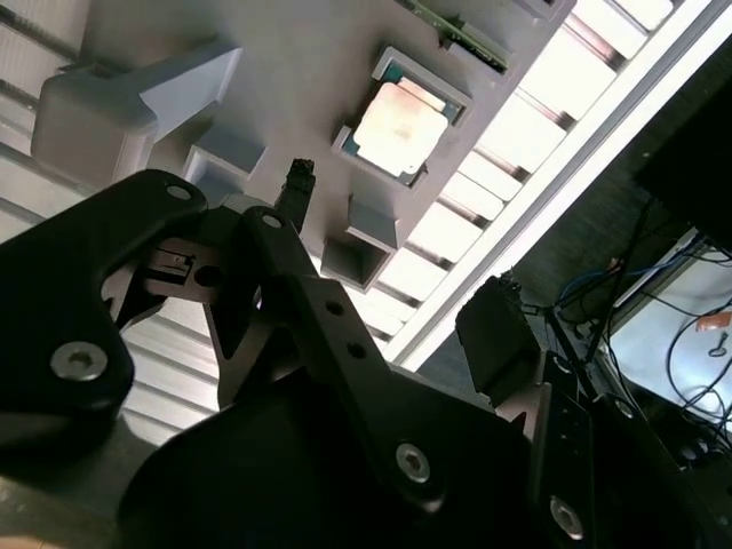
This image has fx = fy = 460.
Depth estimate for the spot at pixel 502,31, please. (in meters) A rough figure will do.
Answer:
Approx. 0.24 meters.
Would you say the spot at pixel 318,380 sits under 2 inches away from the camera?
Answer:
No.
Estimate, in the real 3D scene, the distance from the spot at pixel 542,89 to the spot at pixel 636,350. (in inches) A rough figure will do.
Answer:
Approx. 51 inches.
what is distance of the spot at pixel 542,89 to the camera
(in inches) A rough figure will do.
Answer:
Approx. 10 inches.
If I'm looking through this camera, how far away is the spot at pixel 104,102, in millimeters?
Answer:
Approx. 129 millimeters.
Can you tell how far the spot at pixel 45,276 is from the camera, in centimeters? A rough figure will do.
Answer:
Approx. 7 centimeters.
